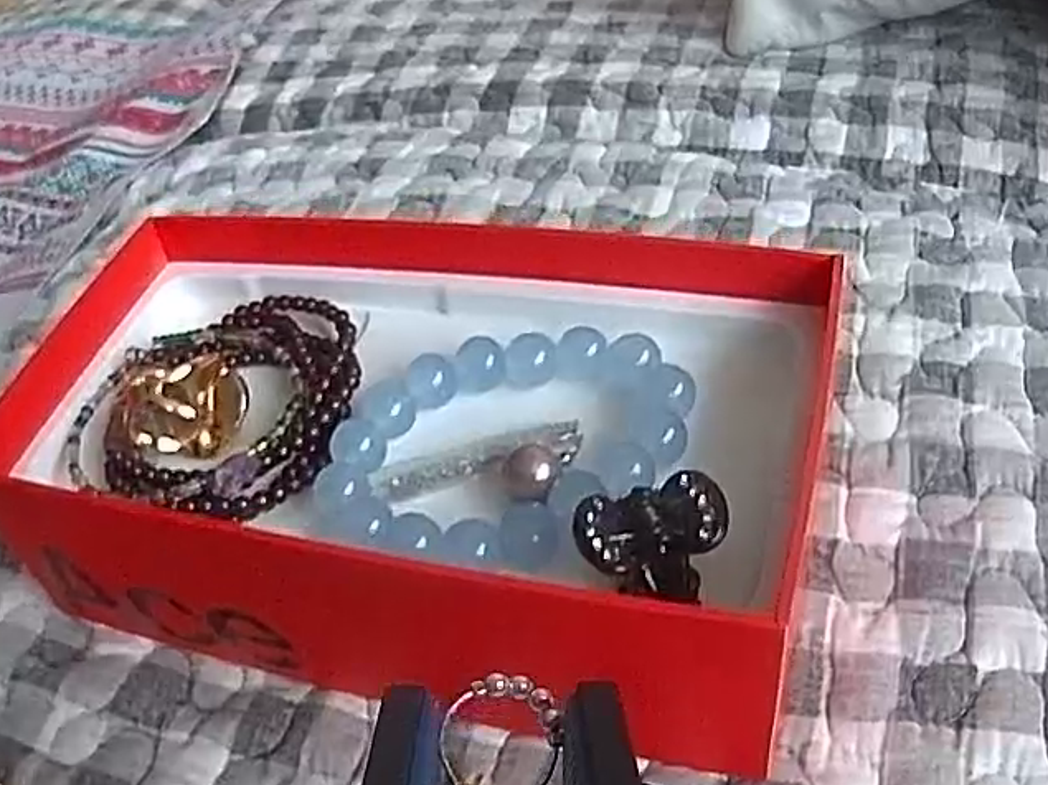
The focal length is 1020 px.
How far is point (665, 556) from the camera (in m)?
0.166
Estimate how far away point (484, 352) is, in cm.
21.8
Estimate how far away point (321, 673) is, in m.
0.214
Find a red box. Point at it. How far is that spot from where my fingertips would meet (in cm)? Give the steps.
Where the fingertips would meet: pixel (515, 736), depth ≈ 12.9 cm
Red box: pixel (349, 620), depth ≈ 18.9 cm
Forward = object depth − fingertip depth = 18.9 − 12.9 = 6.0 cm
Right of the fingertips ≈ -3.1 cm
Down from the fingertips ≈ -0.6 cm
Total distance = √(forward² + right² + down²) = √(6.0² + (-3.1)² + (-0.6)²) = 6.8 cm
